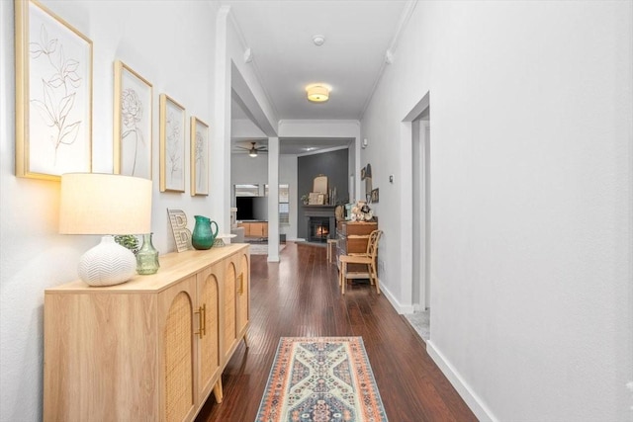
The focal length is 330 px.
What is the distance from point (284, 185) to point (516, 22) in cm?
1002

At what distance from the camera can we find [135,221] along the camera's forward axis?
1.27 m

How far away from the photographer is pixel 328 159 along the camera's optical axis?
10242 millimetres

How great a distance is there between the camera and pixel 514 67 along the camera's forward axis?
145 centimetres

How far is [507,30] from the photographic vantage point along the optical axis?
59.2 inches

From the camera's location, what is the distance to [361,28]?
11.3 ft

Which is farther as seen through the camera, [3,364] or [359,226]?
[359,226]

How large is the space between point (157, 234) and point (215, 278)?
0.50 meters

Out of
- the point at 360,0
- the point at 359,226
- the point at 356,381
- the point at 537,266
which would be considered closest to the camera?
the point at 537,266

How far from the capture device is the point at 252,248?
9.35 m

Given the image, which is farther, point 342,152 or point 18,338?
point 342,152

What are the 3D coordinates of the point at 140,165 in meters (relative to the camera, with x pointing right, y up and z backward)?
(-0.97, 0.25, -1.83)

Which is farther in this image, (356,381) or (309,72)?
(309,72)

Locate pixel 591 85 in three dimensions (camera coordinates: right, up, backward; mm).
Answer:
(869, 396, -1040)

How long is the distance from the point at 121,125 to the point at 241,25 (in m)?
2.35

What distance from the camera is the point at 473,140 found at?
187cm

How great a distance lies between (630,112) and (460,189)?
3.78 feet

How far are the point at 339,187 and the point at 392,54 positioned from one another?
19.8ft

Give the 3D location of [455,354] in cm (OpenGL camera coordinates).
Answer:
(89, -92, -211)

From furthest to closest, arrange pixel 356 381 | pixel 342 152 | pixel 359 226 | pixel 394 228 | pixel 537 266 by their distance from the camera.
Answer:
1. pixel 342 152
2. pixel 359 226
3. pixel 394 228
4. pixel 356 381
5. pixel 537 266

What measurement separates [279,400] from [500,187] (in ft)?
5.55

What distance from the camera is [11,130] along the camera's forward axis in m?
1.09

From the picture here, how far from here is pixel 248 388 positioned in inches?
81.7
